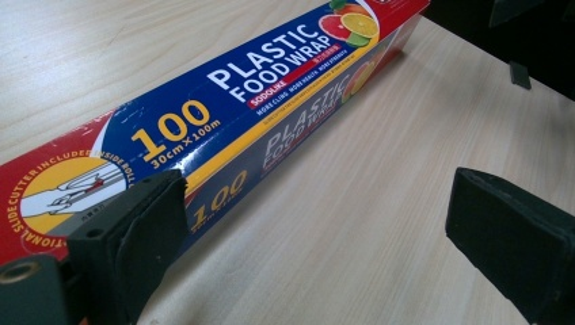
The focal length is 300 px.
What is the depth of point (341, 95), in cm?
21.4
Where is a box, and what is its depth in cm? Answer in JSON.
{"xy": [219, 125], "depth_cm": 13.5}
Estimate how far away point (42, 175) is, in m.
0.107
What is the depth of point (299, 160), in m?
0.198
